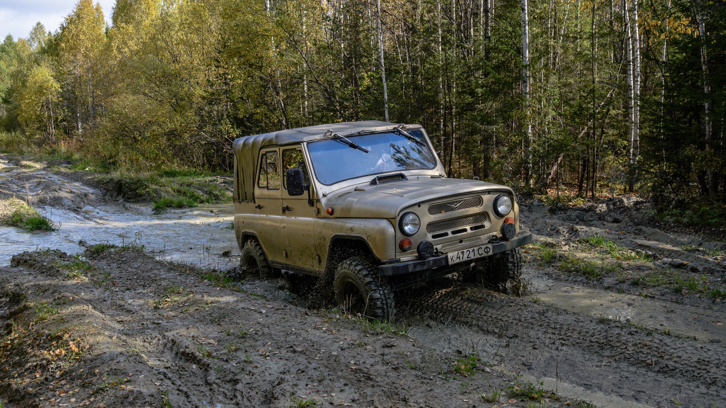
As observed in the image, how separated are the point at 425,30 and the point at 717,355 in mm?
13667

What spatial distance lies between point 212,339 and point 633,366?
3516 millimetres

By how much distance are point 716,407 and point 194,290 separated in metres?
5.59

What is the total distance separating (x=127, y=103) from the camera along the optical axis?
25.3 m

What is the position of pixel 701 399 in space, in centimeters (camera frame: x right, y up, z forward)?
(222, -128, 318)

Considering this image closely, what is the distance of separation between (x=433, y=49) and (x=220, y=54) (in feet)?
41.1

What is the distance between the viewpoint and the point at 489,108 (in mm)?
14445

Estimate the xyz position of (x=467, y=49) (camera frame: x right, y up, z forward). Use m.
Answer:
(3.84, 5.70, 17.91)

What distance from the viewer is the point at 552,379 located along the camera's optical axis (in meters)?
3.75

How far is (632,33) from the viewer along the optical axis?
16.2 m

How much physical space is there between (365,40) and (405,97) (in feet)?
11.9

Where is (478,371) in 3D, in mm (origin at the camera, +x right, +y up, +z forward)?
(870, -1270, 3666)

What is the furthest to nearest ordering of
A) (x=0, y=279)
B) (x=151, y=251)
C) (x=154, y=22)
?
(x=154, y=22), (x=151, y=251), (x=0, y=279)

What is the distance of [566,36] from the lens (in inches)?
787

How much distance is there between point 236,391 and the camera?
3457 millimetres

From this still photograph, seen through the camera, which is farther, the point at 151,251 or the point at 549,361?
the point at 151,251

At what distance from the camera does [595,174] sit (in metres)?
13.3

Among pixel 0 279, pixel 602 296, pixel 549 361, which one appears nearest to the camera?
pixel 549 361

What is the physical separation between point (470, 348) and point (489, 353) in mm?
179

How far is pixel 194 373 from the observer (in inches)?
149

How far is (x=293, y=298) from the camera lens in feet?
21.5

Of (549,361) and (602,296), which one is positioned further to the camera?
(602,296)

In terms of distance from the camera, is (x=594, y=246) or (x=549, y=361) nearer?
(x=549, y=361)
